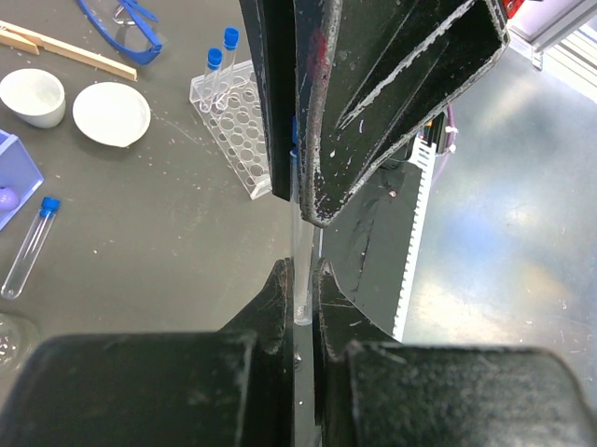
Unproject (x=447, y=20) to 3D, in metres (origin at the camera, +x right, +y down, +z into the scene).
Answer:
(0.037, -0.052, 0.092)

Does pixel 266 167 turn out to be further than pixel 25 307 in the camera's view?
Yes

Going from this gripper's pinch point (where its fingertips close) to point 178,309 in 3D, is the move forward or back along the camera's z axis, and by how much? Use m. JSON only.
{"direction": "forward", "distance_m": 0.186}

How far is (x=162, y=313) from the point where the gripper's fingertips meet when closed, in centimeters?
22.9

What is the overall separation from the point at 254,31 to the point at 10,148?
24.8 centimetres

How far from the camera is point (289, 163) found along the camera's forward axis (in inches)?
5.03

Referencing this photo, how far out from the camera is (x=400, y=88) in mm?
113

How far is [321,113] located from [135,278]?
290 millimetres

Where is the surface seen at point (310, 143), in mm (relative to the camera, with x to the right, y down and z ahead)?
(2, -23, 106)

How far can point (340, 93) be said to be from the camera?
0.325ft

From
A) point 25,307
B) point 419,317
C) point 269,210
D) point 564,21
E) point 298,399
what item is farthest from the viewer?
point 564,21

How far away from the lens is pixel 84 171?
33.9cm

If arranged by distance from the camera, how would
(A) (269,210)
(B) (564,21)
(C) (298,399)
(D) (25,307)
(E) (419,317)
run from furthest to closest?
(B) (564,21)
(E) (419,317)
(A) (269,210)
(C) (298,399)
(D) (25,307)

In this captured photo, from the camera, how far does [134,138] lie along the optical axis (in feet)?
1.123

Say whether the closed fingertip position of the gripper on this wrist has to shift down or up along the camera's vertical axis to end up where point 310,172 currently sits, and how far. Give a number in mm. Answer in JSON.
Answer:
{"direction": "up", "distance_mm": 35}

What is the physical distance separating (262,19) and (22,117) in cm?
31.2

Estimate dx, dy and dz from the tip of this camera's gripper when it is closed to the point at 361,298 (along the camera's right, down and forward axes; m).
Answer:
(0.063, 0.062, 0.250)

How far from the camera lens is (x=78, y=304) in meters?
0.308

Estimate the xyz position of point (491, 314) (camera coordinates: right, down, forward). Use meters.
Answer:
(0.237, 0.114, 0.457)

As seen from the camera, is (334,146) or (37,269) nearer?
(334,146)

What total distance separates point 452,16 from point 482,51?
20 millimetres

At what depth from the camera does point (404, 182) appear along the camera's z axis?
1.529ft

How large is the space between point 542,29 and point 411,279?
0.570 meters

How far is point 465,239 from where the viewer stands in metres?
0.477

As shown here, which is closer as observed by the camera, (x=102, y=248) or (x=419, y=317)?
(x=102, y=248)

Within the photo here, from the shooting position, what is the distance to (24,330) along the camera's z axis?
0.286 m

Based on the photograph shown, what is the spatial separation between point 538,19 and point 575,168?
0.920 ft
